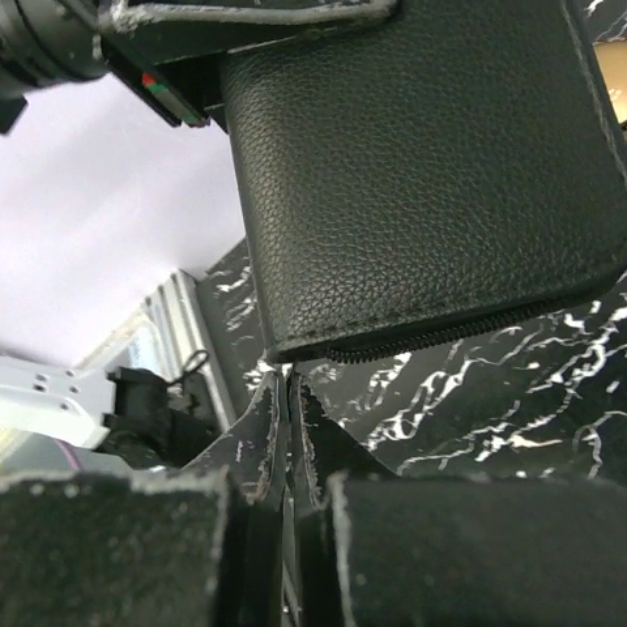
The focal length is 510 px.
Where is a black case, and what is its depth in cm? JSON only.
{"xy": [439, 183], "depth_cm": 13.0}
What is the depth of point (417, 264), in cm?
12.8
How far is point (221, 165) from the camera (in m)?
0.709
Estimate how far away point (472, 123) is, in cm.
13.1
